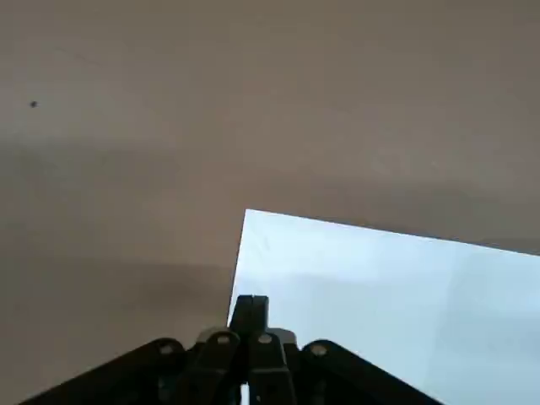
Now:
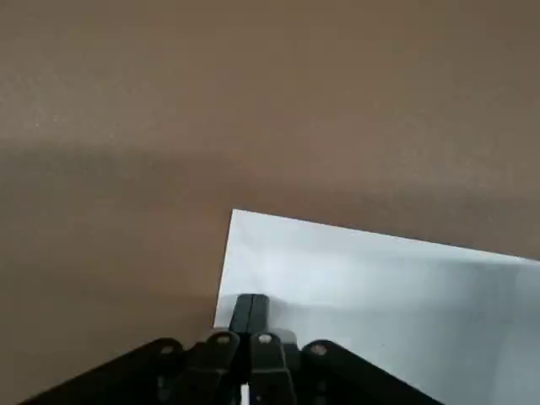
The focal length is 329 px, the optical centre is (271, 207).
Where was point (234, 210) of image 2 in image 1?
[248, 210]
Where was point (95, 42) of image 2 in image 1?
[144, 82]
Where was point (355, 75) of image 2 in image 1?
[338, 107]
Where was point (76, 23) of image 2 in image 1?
[129, 68]
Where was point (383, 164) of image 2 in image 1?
[358, 173]
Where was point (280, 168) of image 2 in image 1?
[282, 176]
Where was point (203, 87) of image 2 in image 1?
[225, 116]
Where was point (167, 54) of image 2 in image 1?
[197, 91]
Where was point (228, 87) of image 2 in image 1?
[243, 116]
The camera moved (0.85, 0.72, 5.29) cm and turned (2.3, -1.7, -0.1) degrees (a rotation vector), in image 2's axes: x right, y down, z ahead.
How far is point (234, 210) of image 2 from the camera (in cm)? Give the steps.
In image 1: (248, 210)
Lens distortion: small
With the camera's turn undone = (248, 210) rotated by (-2.3, 1.7, 0.1) degrees = (258, 223)
Parallax in x = 258 - 234 = 24 px
Pixels from centre = 258 - 271 = -13 px
Depth = (focal length * move right - pixels from centre * move ahead) / parallax = (329 * 0.85 - (-13) * 5.29) / 24 = (279.65 - (-68.77)) / 24 = 348.42 / 24 = 14.5 cm
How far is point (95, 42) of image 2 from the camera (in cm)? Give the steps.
In image 1: (144, 82)
Lens distortion: small
With the camera's turn undone = (144, 82) rotated by (-2.3, 1.7, 0.1) degrees = (157, 98)
Parallax in x = 157 - 95 = 62 px
Pixels from centre = 157 - 271 = -114 px
Depth = (focal length * move right - pixels from centre * move ahead) / parallax = (329 * 0.85 - (-114) * 5.29) / 62 = (279.65 - (-603.06)) / 62 = 882.71 / 62 = 14.2 cm
